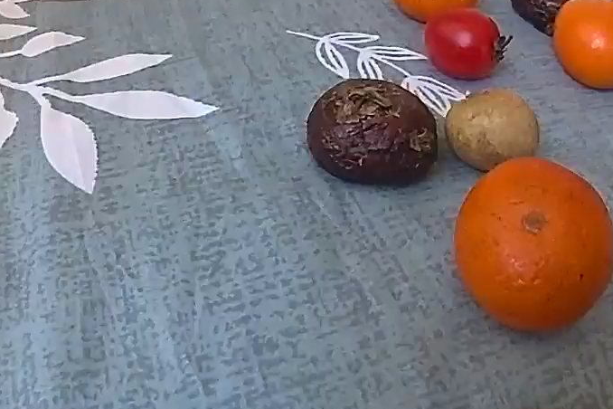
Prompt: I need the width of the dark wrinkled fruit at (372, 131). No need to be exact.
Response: ~4 cm

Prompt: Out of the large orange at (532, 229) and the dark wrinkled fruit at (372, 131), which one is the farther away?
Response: the dark wrinkled fruit

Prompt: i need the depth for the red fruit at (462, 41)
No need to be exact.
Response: ~17 cm

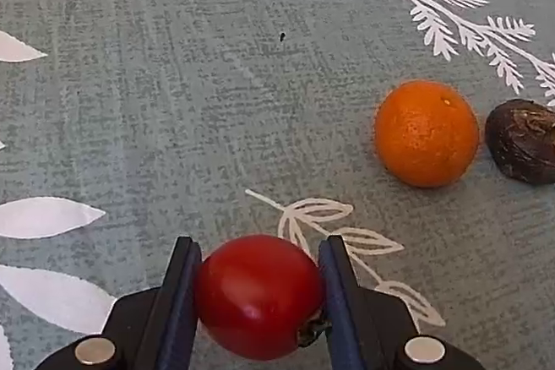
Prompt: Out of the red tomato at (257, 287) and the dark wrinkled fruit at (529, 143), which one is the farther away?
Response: the dark wrinkled fruit

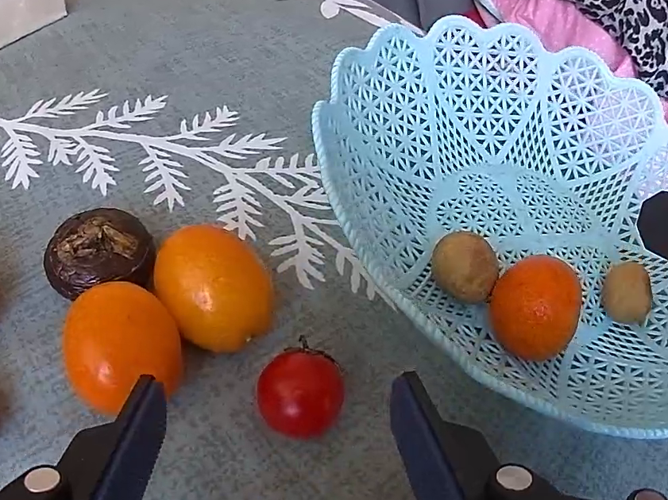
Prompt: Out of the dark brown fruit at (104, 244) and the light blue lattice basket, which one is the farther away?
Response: the light blue lattice basket

